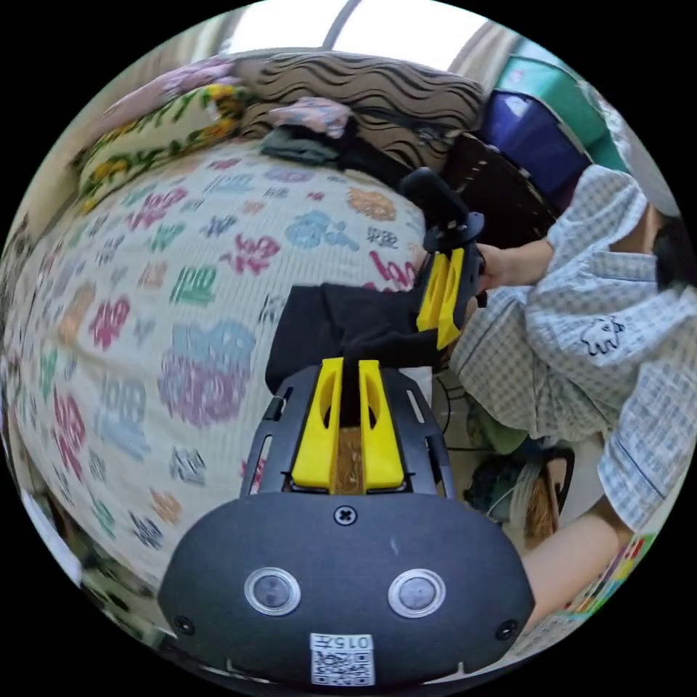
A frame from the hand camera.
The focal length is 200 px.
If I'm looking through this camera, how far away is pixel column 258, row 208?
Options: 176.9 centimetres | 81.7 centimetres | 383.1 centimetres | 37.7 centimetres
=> 37.7 centimetres
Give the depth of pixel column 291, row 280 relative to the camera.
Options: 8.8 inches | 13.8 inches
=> 13.8 inches
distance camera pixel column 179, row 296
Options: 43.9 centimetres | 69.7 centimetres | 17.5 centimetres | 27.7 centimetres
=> 27.7 centimetres
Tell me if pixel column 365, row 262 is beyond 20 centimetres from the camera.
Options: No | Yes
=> Yes
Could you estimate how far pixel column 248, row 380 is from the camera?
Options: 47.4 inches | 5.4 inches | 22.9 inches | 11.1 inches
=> 11.1 inches
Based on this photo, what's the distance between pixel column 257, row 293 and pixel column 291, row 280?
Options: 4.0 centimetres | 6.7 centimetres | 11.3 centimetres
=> 6.7 centimetres
